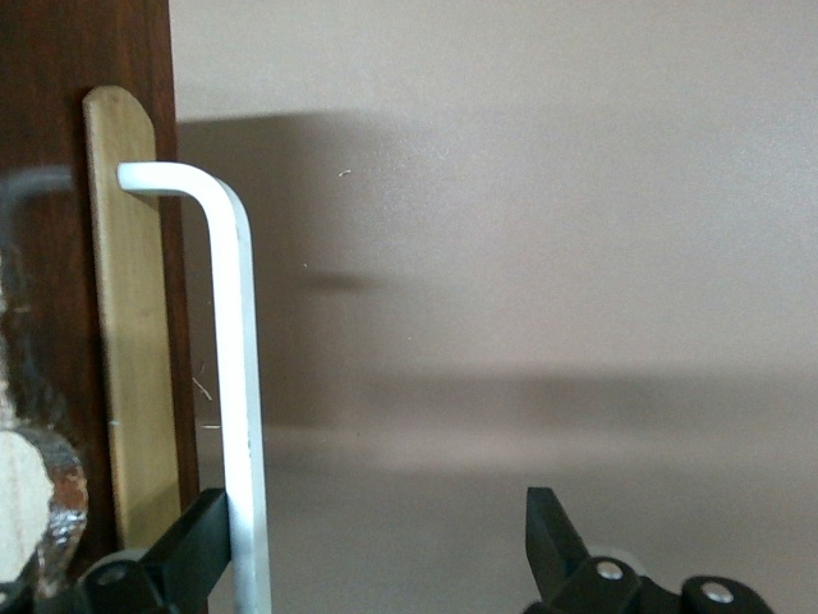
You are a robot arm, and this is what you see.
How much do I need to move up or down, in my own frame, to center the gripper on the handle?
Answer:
10.1 cm up
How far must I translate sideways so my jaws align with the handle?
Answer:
6.2 cm to the left
